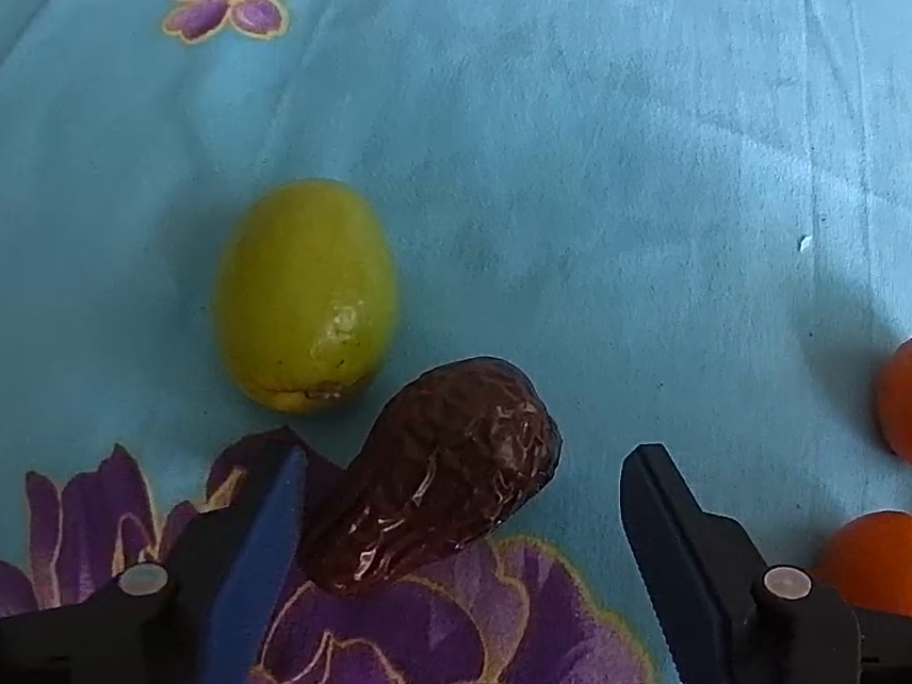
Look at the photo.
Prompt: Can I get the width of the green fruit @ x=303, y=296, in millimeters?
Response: 38 mm

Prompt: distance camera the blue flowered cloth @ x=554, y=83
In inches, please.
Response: 7.0 in

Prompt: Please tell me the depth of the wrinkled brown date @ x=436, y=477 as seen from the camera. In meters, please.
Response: 0.109 m

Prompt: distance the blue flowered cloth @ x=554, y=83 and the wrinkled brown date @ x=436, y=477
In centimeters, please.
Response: 11.7 cm

